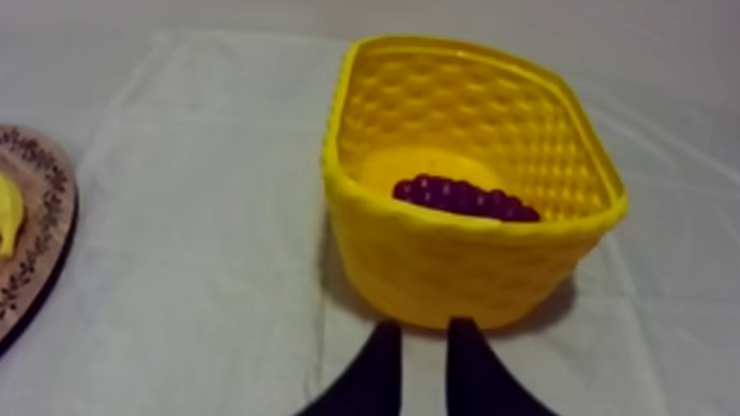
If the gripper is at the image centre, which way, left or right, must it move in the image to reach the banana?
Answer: left
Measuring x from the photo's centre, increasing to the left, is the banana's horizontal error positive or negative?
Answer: positive
